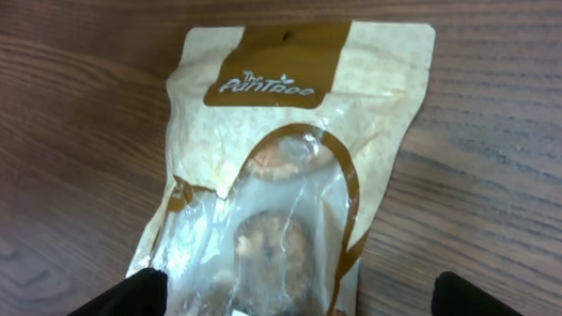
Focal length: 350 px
The range offset of the spot at pixel (168, 85) beyond the bag seen at (282, 174) is 5.4 cm.
Of the pair the spot at pixel (80, 212) and the spot at pixel (526, 264), the one farther out is the spot at pixel (80, 212).
Along the camera's viewing axis, the spot at pixel (531, 252) is 14.4 cm out.
Of the spot at pixel (162, 174) and the spot at pixel (388, 185), the shallower in depth is the spot at pixel (388, 185).
The camera sees the spot at pixel (305, 97) at a depth of 17.5 cm.
Straight-line distance, the bag seen at (282, 174) to the spot at pixel (531, 252): 11.8 cm.
The real-world distance between the spot at pixel (168, 85) and the spot at pixel (388, 185) is approximately 15.2 cm.
